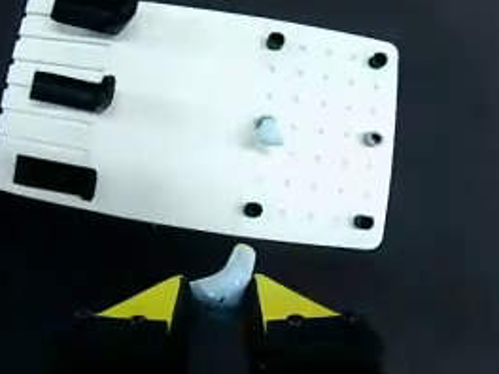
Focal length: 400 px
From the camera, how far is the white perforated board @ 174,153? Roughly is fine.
27 centimeters.

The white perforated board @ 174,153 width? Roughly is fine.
16 centimeters.

